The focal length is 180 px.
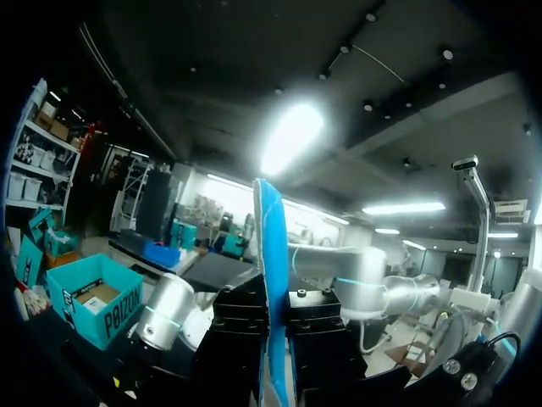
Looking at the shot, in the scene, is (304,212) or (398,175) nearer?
(398,175)

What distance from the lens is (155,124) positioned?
11.228 ft

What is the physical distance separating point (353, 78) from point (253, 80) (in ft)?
4.735

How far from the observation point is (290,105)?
2.532 metres

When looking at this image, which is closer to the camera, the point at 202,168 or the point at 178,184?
the point at 178,184

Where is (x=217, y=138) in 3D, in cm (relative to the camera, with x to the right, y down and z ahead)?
(-161.3, -191.5, 442.0)

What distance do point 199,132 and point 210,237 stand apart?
3460 mm

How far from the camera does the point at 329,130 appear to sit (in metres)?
2.835

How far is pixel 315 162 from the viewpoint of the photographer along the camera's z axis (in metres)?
4.053

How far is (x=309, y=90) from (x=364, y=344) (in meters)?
3.390

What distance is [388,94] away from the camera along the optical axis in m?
1.600

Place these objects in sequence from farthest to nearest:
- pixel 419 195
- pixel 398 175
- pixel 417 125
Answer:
pixel 419 195 → pixel 398 175 → pixel 417 125

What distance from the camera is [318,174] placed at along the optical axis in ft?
14.195

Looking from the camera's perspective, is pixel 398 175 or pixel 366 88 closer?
pixel 366 88

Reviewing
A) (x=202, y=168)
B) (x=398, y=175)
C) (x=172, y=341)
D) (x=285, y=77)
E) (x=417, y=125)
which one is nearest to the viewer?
(x=172, y=341)

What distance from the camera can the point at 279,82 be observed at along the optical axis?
2.111 metres

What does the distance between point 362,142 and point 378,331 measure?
2673 mm

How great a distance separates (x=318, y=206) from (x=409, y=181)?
10.370 ft

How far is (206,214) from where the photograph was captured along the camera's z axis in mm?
6052

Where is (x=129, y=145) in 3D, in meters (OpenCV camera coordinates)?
(-4.006, -1.740, 3.431)

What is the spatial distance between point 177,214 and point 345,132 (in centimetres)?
287.5

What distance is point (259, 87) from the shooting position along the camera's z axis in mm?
2293

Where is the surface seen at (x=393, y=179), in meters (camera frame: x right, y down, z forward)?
(2.516, -0.641, 3.233)
